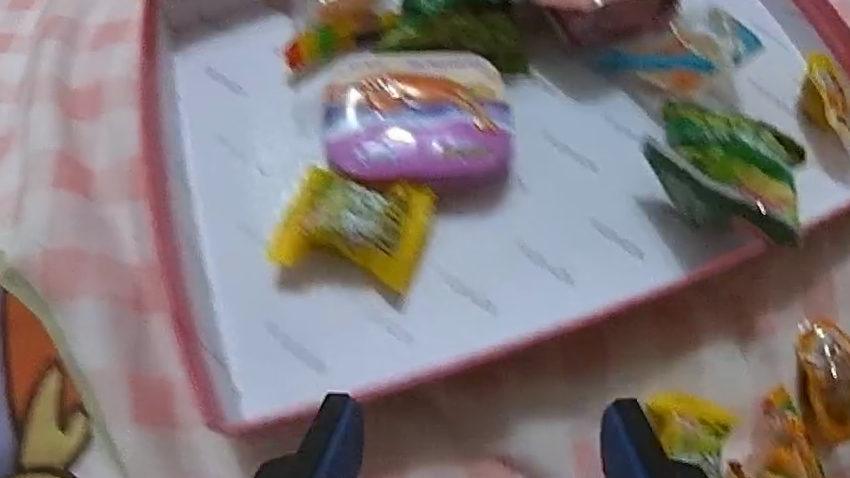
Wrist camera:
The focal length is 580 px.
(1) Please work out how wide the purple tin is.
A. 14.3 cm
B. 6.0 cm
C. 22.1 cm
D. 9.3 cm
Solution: B
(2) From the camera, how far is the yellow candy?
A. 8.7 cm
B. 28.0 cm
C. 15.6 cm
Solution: C
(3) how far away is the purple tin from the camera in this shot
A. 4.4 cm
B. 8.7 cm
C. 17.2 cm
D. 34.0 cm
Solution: C
